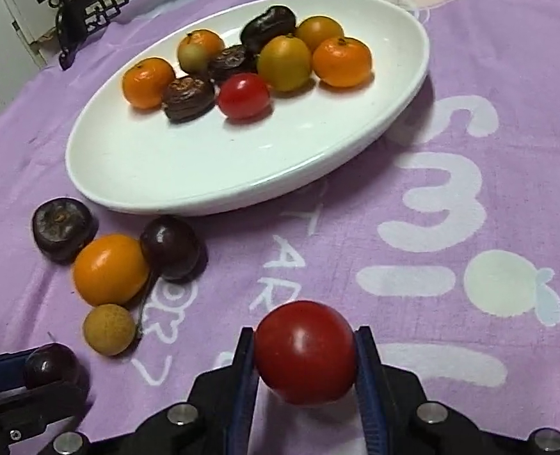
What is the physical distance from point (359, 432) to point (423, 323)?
48 mm

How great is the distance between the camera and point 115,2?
1.777 feet

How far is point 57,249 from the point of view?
21.0cm

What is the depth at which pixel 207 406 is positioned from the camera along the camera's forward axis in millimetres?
80

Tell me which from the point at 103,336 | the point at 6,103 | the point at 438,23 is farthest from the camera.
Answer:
the point at 6,103

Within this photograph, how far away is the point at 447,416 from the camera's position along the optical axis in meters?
0.07

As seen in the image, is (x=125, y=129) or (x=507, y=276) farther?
(x=125, y=129)

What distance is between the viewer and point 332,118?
22.2cm

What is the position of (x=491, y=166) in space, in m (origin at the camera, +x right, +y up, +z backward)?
(0.104, 0.031, -0.173)

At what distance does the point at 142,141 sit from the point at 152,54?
0.11 m

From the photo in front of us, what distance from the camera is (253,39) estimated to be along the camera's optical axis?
0.24 metres

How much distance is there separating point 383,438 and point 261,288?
0.355ft

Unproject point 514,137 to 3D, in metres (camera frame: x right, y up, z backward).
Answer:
(0.124, 0.049, -0.180)

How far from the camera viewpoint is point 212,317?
0.558 feet

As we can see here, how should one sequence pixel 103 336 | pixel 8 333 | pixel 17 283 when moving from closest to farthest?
1. pixel 103 336
2. pixel 8 333
3. pixel 17 283

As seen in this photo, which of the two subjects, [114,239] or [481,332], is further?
[114,239]

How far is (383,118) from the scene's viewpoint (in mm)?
167

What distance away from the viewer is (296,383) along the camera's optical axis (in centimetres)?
10.0

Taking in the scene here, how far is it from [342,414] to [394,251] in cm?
7.2

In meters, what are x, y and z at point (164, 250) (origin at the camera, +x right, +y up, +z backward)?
(-0.052, -0.010, -0.173)

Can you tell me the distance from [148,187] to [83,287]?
0.08 meters

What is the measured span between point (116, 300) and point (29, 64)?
5.104 ft

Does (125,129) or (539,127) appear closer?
(539,127)
